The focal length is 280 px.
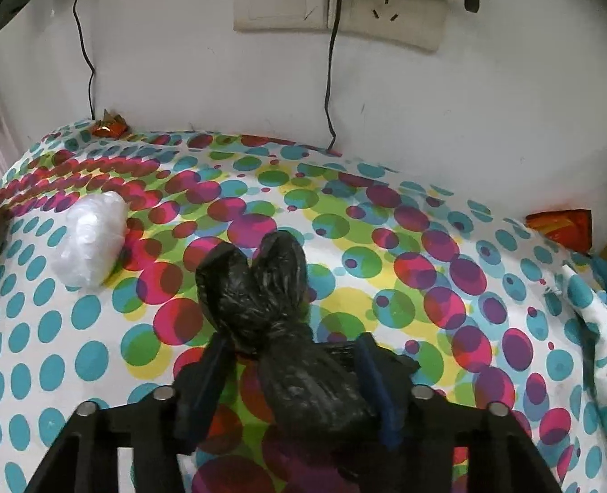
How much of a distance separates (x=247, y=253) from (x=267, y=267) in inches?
1.88

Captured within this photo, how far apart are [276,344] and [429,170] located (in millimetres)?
204

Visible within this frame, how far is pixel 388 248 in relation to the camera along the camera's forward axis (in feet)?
0.557

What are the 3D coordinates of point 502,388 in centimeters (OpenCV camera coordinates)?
(10.9, 7.3, 10.6)

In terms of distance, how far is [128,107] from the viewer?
0.286 meters

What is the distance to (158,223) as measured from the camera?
0.178 metres

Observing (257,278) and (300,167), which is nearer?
(257,278)

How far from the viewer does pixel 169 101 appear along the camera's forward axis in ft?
0.868

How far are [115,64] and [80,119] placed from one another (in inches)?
6.46

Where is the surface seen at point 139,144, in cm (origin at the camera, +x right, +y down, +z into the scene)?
(-19.1, -12.6, 27.1)

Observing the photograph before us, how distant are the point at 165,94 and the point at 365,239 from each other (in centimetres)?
27.5

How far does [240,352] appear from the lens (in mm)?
116

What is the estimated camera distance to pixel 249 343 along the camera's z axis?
110 mm

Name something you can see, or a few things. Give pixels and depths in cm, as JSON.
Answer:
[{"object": "dotted bedsheet", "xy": [383, 233], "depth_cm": 17.9}, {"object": "white bag", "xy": [92, 237], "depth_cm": 12.4}, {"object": "knotted black bag", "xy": [279, 318], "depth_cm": 10.7}]

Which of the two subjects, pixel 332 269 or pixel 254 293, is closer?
pixel 254 293

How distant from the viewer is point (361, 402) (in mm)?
78

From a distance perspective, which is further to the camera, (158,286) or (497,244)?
(497,244)

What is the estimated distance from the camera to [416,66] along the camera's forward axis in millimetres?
167
